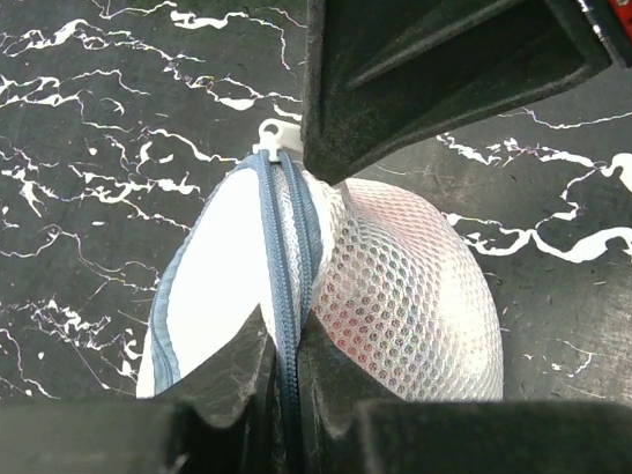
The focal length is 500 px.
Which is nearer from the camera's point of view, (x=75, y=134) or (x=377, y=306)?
(x=377, y=306)

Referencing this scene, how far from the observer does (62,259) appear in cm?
35.6

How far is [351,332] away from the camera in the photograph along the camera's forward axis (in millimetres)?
149

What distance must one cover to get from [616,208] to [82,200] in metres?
0.344

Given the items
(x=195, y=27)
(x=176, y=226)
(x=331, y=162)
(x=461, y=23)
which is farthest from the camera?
(x=195, y=27)

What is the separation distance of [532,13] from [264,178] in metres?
0.075

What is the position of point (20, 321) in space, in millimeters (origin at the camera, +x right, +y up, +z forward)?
(-218, -62, 354)

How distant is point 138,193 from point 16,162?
0.414ft

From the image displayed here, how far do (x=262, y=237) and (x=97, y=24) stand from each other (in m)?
0.359

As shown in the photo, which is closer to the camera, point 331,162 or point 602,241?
point 331,162

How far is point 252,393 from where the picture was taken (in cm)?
7.9

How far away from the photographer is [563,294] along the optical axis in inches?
10.25

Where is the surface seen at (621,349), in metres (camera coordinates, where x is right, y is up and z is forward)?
(0.149, -0.055, 0.247)

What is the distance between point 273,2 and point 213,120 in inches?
3.76

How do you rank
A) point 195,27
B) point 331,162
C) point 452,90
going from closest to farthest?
point 452,90, point 331,162, point 195,27

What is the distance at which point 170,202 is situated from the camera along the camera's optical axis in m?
0.342

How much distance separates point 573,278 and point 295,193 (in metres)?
0.189

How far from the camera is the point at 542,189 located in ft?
0.906

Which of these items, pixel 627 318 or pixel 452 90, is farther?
pixel 627 318

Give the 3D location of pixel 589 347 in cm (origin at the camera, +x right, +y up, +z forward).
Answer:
(13.6, -5.5, 25.1)

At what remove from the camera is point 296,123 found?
1.077 feet

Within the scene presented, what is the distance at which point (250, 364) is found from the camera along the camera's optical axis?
3.68 inches

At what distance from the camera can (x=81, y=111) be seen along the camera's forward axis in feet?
1.268
